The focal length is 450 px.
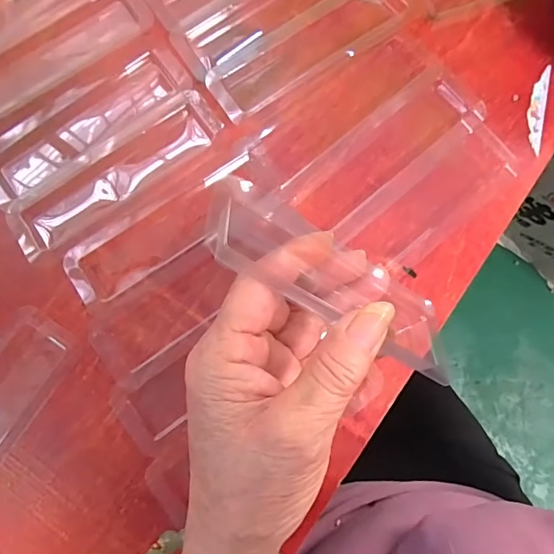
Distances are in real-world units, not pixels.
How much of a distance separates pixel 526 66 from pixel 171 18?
0.23m

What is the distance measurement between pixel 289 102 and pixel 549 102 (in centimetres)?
16.3

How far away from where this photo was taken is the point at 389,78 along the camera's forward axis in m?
0.29

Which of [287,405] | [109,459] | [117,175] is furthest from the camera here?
[117,175]

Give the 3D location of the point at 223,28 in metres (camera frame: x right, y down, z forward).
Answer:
(-0.035, -0.160, 0.293)

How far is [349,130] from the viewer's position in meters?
0.28

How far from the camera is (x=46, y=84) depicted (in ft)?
0.95

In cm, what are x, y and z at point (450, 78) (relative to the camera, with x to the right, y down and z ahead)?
(10.9, -12.5, 29.1)

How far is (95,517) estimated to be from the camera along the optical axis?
9.73 inches

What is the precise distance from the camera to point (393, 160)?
28.5 centimetres

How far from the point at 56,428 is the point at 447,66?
0.32 m

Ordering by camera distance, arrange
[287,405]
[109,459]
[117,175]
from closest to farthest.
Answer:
1. [287,405]
2. [109,459]
3. [117,175]

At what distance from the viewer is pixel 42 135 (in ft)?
0.93

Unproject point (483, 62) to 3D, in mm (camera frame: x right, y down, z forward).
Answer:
(130, -135, 292)

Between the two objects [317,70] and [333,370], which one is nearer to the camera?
[333,370]

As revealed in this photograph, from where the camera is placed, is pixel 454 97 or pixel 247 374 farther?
pixel 454 97

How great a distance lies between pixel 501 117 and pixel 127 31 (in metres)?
0.24

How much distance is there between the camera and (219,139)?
277 mm

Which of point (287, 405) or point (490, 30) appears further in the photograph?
point (490, 30)

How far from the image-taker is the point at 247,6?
29.9 centimetres

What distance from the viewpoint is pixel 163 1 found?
292 mm

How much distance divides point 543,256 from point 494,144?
0.75 metres

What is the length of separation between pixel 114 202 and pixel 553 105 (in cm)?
28.1
